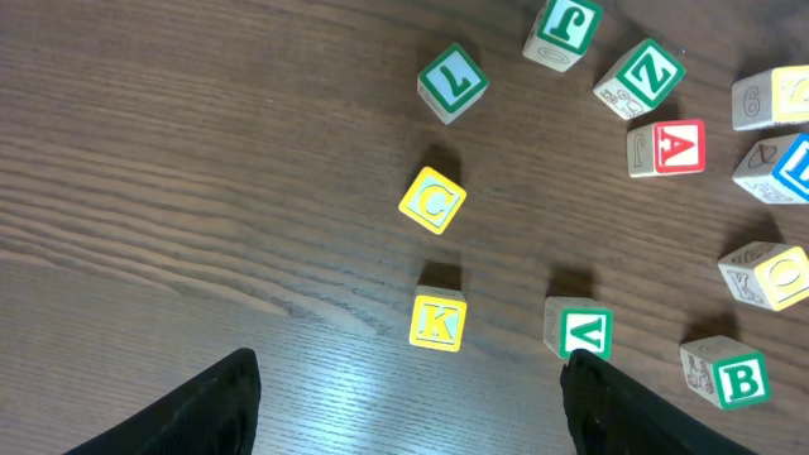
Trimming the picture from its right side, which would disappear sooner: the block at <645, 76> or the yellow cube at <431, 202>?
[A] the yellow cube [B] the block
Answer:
B
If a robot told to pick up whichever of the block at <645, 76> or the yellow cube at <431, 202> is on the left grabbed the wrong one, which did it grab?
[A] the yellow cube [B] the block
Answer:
B
